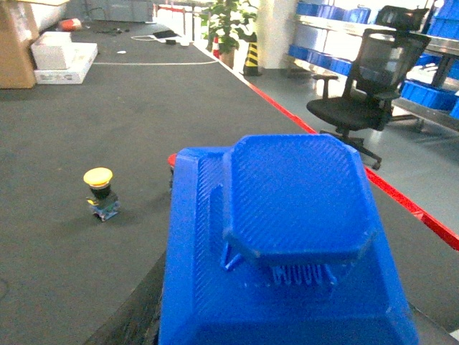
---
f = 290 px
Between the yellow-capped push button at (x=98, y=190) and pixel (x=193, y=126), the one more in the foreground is the yellow-capped push button at (x=98, y=190).
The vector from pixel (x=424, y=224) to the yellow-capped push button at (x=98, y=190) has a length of 58.7 centimetres.
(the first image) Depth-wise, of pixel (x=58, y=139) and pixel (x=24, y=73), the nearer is pixel (x=58, y=139).
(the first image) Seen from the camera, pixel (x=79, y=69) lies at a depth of 104.8 centimetres.
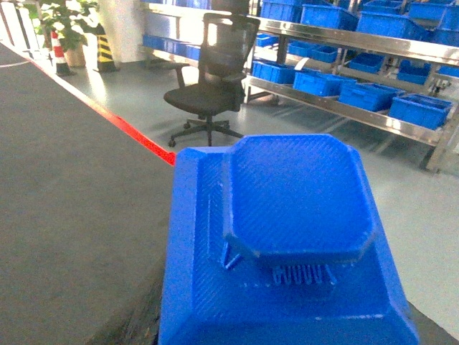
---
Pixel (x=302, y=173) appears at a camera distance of 6.5 centimetres.
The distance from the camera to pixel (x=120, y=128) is 76.8 centimetres.
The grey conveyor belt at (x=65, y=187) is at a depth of 53.3 centimetres.
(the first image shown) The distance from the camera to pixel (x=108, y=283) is 37.1 centimetres.
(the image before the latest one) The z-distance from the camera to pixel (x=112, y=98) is 94.4 centimetres.
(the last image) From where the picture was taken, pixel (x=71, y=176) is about 56.3 centimetres away.
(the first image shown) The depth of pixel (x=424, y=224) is 55.8 centimetres.
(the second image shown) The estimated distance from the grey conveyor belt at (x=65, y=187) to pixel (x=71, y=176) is 3.7 centimetres.
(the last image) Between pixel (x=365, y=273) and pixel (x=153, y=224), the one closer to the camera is pixel (x=365, y=273).
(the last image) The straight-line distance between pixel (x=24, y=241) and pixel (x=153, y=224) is 17.9 centimetres.
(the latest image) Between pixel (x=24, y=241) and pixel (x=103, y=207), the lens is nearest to pixel (x=24, y=241).
